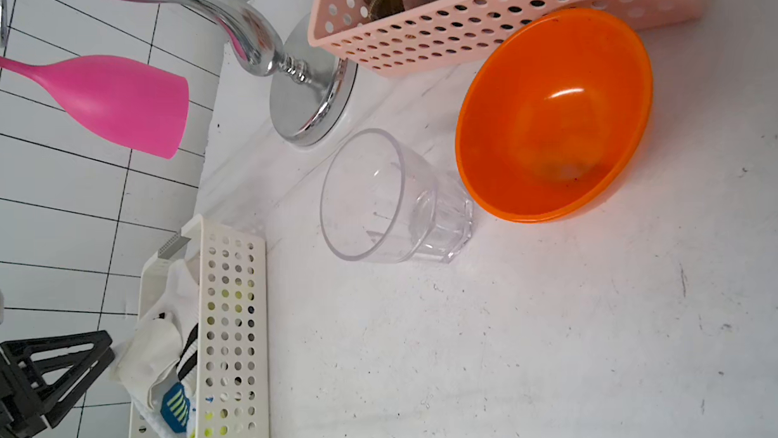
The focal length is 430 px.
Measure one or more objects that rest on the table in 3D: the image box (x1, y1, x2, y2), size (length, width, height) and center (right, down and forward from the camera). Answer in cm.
orange plastic bowl: [456, 9, 652, 222]; [11.0, 8.9, 5.7]; [10.2, -5.1, 26.3] cm

